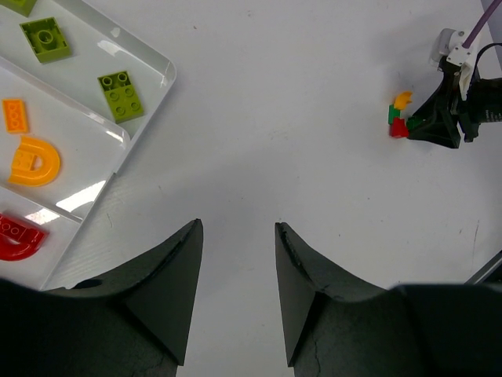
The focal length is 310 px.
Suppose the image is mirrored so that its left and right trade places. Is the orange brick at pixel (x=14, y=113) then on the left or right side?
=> right
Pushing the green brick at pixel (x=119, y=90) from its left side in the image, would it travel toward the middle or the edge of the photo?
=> the middle
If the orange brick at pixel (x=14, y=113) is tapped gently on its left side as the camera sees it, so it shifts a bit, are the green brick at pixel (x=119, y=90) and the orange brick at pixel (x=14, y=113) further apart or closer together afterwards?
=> closer together
